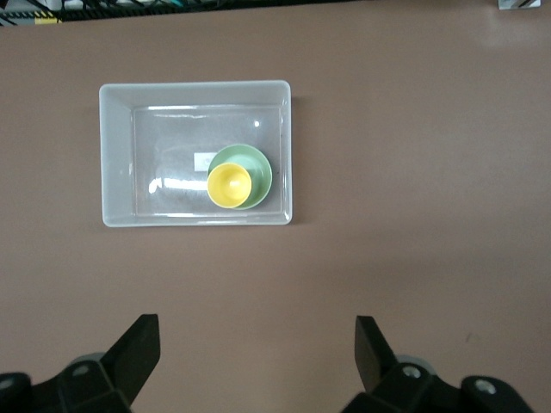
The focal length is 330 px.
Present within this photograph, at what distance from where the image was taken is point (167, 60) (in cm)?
64.8

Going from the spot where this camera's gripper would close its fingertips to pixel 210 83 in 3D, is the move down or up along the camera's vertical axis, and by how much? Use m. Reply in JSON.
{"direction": "up", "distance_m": 0.275}

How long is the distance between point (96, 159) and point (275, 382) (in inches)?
22.41

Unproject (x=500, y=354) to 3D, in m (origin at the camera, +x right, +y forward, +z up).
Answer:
(0.450, 0.670, -0.293)

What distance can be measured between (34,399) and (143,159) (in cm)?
60.7

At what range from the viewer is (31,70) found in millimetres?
648

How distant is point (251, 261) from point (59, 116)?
473 millimetres

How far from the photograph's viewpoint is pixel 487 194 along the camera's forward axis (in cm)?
65.9

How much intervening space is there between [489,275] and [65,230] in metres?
0.851

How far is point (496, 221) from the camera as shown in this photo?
2.169 ft

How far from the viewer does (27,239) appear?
2.159 feet

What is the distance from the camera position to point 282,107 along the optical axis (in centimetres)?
64.5

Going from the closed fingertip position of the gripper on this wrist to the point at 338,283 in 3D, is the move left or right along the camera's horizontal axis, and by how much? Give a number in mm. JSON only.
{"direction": "right", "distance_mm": 131}

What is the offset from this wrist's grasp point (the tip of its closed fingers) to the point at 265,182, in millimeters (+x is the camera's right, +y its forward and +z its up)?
(-13, 457, 113)

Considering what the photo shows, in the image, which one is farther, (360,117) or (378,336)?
(360,117)

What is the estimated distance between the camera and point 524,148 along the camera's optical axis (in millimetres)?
657

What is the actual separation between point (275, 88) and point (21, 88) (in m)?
0.505

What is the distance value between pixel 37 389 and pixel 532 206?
0.809 m

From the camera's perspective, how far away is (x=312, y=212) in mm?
660

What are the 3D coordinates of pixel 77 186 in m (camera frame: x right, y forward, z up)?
(-0.396, 0.655, 0.047)

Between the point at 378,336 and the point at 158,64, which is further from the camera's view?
the point at 158,64

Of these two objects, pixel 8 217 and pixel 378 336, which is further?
pixel 8 217

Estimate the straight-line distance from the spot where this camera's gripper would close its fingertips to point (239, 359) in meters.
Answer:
0.561

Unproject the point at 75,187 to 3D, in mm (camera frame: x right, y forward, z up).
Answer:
(-401, 655, 46)

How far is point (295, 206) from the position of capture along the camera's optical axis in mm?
659
